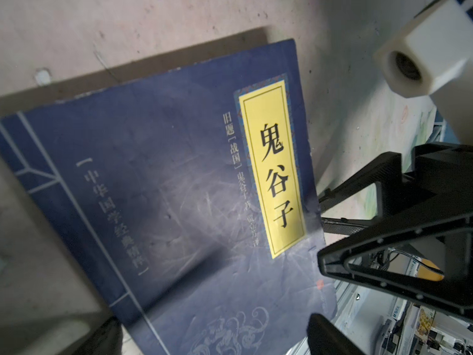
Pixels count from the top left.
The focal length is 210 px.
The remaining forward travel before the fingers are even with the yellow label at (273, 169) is 1.7 in.
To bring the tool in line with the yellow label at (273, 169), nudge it right.
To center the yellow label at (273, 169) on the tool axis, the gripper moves 1.3 in right and 2.1 in up.
